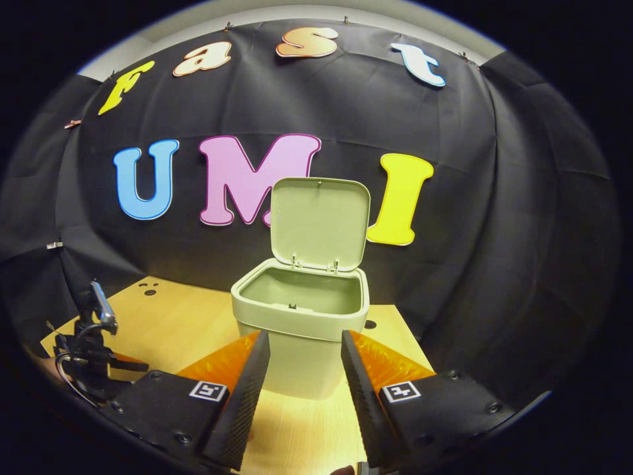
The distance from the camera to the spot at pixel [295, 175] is 52.7 cm.
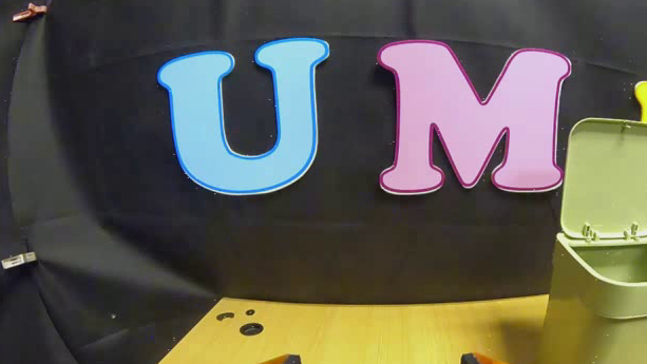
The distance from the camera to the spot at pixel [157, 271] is 70.2 cm.
